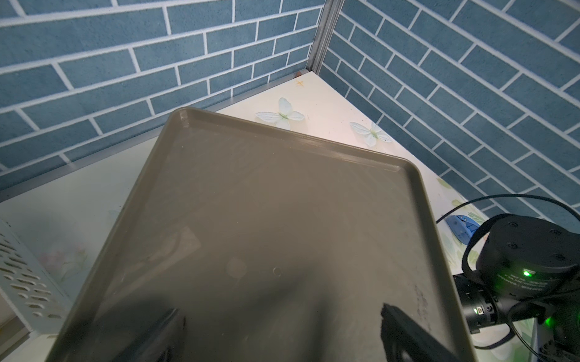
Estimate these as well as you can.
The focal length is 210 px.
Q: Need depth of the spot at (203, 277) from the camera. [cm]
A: 10.3
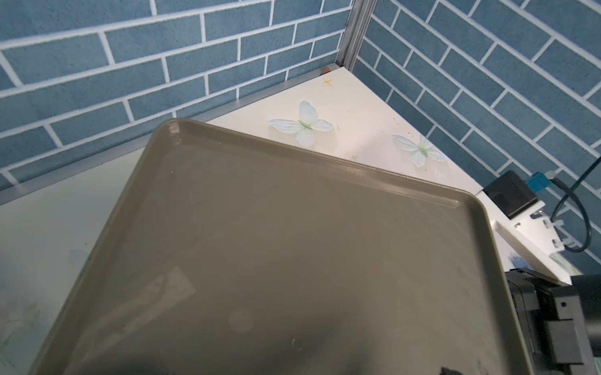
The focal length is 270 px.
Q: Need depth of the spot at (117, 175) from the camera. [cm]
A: 36.1
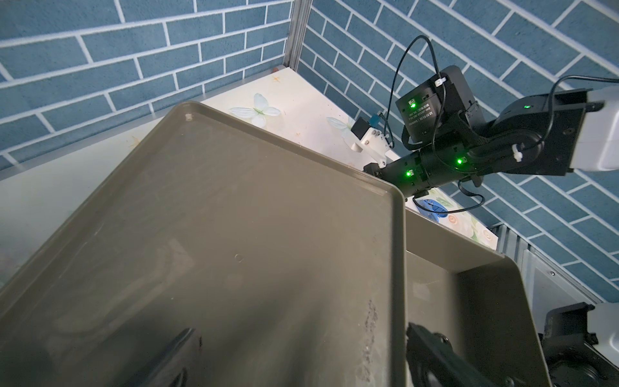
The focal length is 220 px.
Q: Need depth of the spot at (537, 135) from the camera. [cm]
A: 19.9
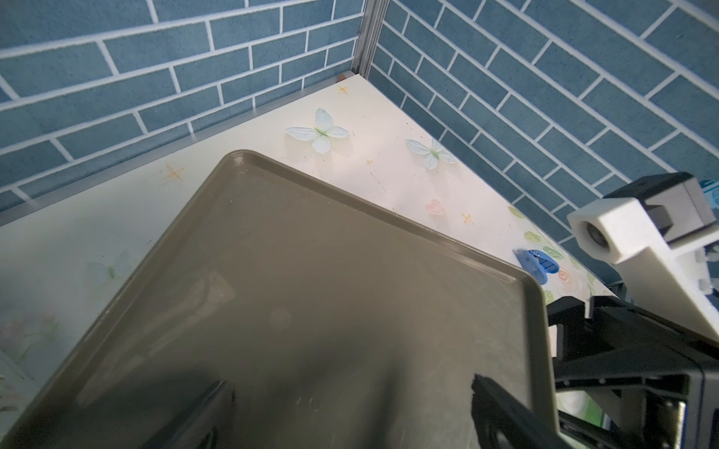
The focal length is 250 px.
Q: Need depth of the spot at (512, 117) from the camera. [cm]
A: 47.5
